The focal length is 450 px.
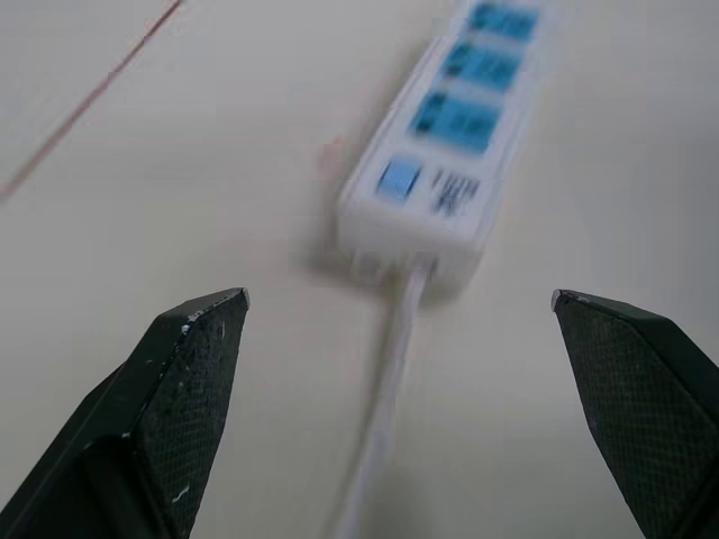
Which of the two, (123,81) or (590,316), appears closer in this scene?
(590,316)

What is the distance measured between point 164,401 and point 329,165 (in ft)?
0.489

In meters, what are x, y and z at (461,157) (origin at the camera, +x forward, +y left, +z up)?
(0.160, -0.037, 0.041)

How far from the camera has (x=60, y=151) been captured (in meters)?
0.195

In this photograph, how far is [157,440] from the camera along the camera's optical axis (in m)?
0.061

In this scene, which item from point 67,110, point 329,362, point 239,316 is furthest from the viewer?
point 67,110

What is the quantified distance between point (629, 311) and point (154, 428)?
8.1 cm

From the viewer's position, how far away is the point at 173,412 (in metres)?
0.065

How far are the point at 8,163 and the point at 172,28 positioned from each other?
11.5 centimetres

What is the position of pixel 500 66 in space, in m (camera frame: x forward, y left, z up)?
(0.187, -0.060, 0.087)

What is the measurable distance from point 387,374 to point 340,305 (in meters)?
0.031

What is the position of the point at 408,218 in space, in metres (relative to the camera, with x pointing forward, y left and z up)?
(0.147, -0.016, 0.017)

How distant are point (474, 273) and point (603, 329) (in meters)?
0.088

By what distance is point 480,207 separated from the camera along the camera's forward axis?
0.149m

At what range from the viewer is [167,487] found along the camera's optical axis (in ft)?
0.206

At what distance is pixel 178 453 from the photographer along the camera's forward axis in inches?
2.58

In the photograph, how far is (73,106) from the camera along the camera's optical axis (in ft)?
0.683

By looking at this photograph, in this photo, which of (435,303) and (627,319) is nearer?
(627,319)

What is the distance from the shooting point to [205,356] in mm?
75

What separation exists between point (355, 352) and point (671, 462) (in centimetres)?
10.0

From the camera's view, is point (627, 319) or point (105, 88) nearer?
point (627, 319)

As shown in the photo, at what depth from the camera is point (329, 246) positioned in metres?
0.175

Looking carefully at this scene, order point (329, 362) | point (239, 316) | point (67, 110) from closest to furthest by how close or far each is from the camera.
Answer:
point (239, 316) < point (329, 362) < point (67, 110)
